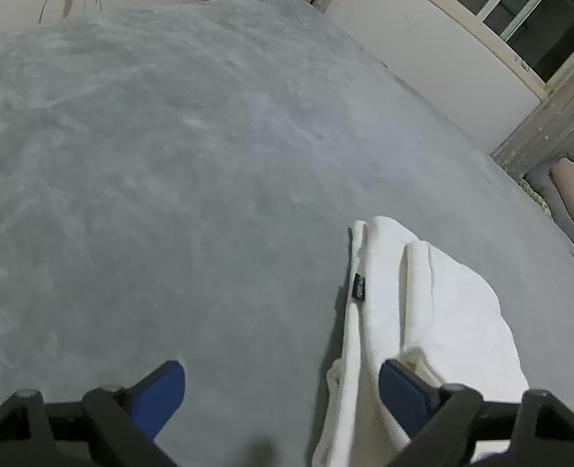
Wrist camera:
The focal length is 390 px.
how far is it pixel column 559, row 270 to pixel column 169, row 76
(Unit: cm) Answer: Looks like 100.1 cm.
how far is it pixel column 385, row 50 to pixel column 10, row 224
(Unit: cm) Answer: Looks like 242.2 cm.
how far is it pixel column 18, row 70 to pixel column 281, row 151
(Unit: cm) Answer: Looks like 25.7 cm.
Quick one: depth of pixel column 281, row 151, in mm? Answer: Maybe 374 mm.
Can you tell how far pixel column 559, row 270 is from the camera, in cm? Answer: Somewhere near 83.9 cm.
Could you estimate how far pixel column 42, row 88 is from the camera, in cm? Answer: It's roughly 24.2 cm from the lens.
